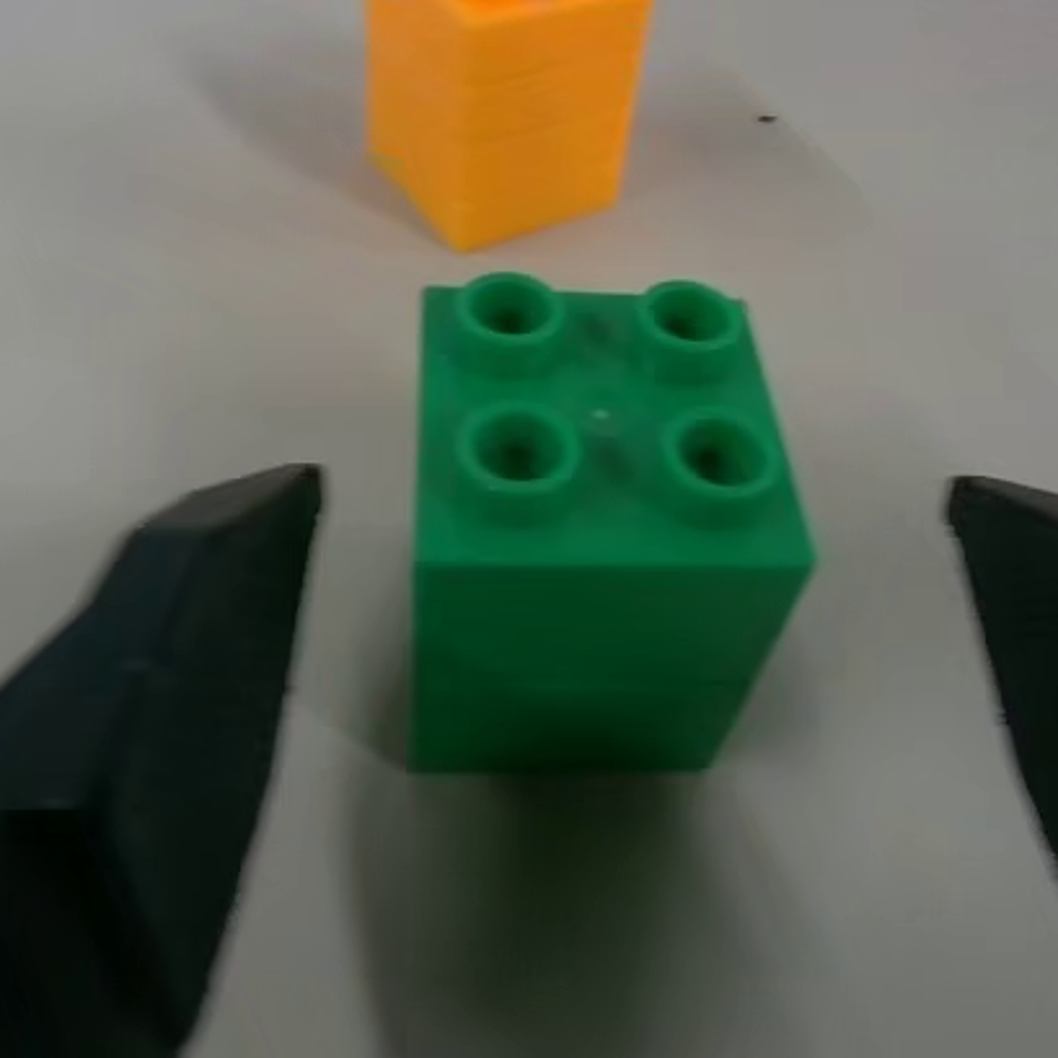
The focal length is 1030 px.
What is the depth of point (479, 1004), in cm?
9.3
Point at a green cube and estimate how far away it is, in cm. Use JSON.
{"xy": [614, 552], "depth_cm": 8.5}
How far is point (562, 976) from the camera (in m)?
0.096
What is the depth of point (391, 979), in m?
0.094
